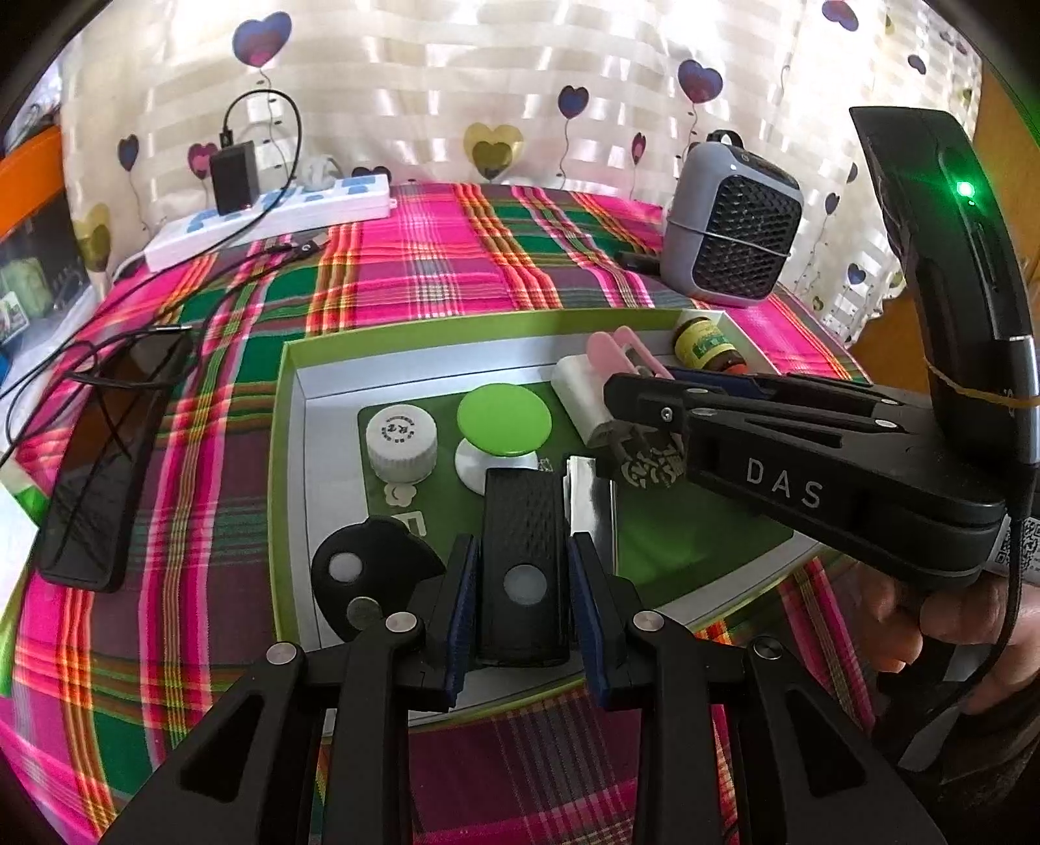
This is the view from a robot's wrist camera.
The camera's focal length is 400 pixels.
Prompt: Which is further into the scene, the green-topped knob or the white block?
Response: white block

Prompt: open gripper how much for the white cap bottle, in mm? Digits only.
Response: 26

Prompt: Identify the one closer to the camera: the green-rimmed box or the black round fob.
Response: black round fob

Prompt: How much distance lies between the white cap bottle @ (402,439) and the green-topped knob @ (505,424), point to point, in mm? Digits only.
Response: 38

